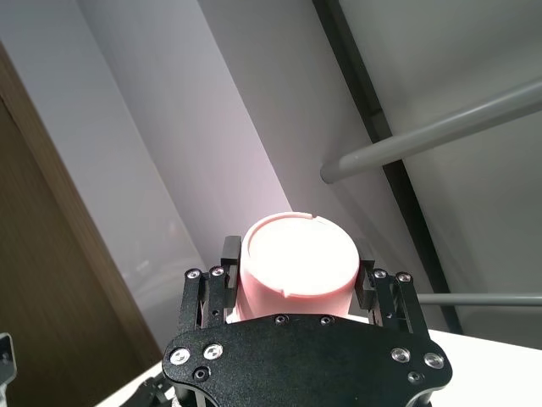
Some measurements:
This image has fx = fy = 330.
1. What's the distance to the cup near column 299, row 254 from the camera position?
15.2 centimeters
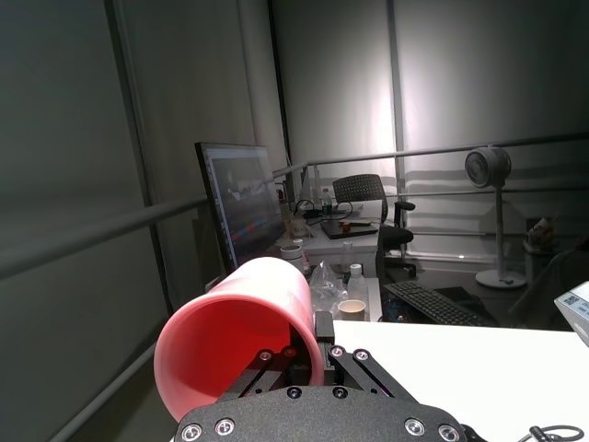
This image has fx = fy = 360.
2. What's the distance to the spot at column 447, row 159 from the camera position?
283.1 centimeters
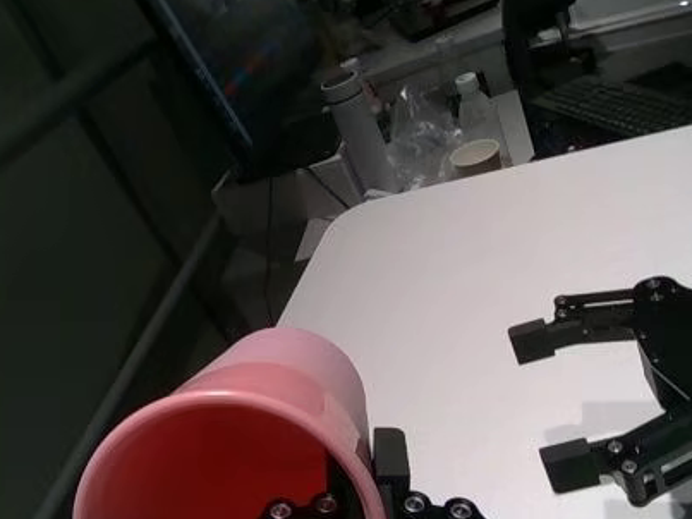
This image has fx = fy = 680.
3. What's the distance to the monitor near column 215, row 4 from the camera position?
109.4 centimeters
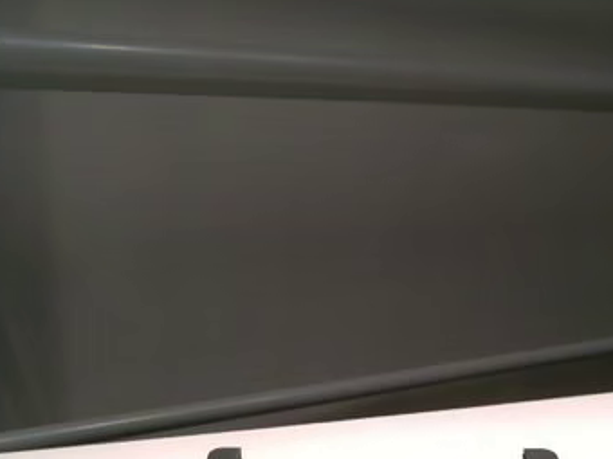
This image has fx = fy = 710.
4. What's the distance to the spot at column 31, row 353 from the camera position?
82.8 centimeters
